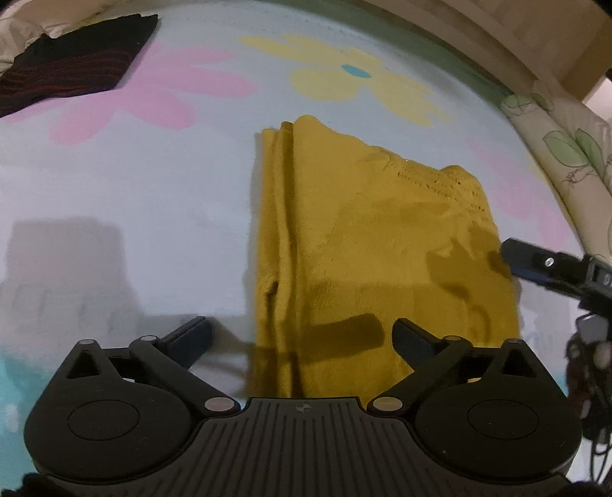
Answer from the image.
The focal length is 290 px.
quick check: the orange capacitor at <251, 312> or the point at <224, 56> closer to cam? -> no orange capacitor visible
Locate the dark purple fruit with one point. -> not in view
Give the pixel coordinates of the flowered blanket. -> <172, 199>
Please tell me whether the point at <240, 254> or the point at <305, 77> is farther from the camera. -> the point at <305, 77>
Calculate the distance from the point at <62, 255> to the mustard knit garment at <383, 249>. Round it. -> 19 cm
